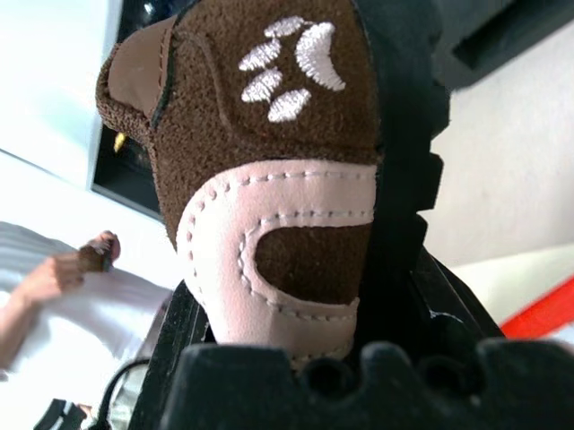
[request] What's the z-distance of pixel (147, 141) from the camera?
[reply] The range from the camera to pixel (147, 141) is 6.4 cm.
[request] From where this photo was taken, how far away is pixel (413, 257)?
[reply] Measured from the camera, pixel (413, 257) is 6.6 cm away.
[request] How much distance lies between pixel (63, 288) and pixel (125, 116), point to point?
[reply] The actual distance between pixel (63, 288) and pixel (125, 116) is close to 91.5 cm.
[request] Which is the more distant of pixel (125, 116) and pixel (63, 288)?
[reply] Given pixel (125, 116) and pixel (63, 288), the farther one from the lens is pixel (63, 288).
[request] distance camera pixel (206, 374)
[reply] The scene depth at pixel (206, 374) is 5.2 cm.
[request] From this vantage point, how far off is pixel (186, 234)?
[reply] The distance between the lens and pixel (186, 234) is 6.1 cm.
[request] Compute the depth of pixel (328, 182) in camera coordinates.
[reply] Pixel (328, 182) has a depth from the camera of 5.7 cm.
